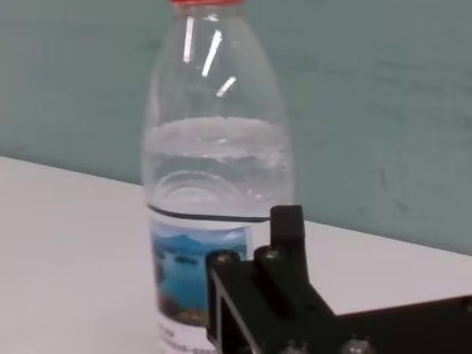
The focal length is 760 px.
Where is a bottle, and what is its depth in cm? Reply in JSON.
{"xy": [216, 176], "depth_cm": 29.4}
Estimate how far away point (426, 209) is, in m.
0.587
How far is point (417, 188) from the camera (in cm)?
58.8
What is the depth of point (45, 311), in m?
0.505
